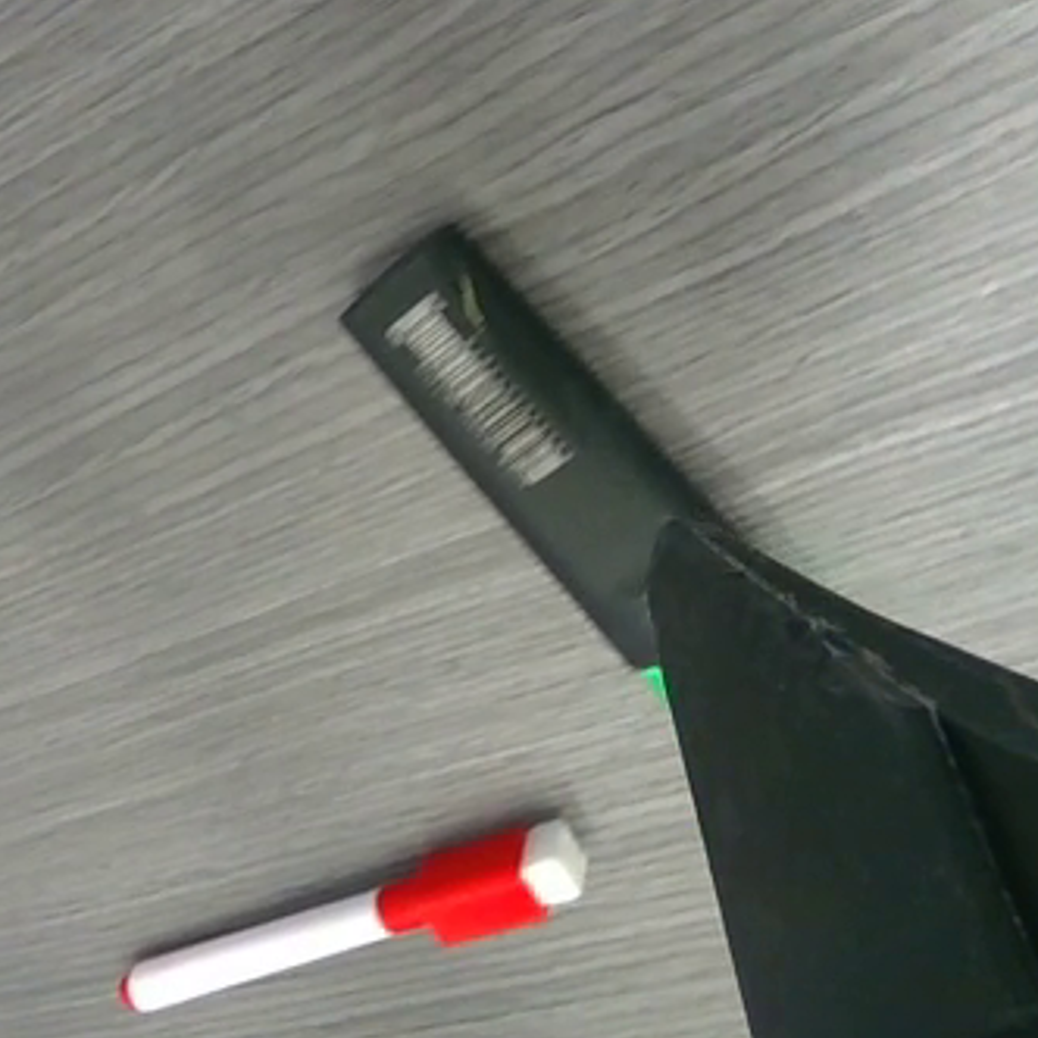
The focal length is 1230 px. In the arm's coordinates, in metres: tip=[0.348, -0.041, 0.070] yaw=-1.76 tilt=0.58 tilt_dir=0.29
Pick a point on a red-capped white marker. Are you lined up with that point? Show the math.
Red-capped white marker: pixel (492, 886)
Where the gripper would land: (393, 405)
Gap right in the picture ≈ 0.020 m
Gap up in the picture ≈ -0.092 m
Picture right, in the arm's axes = (cos(yaw), sin(yaw)) = (cos(-1.76), sin(-1.76)) = (-0.188, -0.982)
Picture up, in the arm's axes = (-sin(yaw), cos(yaw)) = (0.982, -0.188)
Move = gap right × picture right + gap up × picture up = 0.020 × (-0.188, -0.982) + (-0.092) × (0.982, -0.188) = (-0.094, -0.002) m
New position = tip + move = (0.348, -0.041) + (-0.094, -0.002) = (0.254, -0.043) m
Length of the move = √((-0.094)² + (-0.002)²) = 0.094 m
Lined up (within 0.02 m)? 0.094 ≥ 0.02, so no
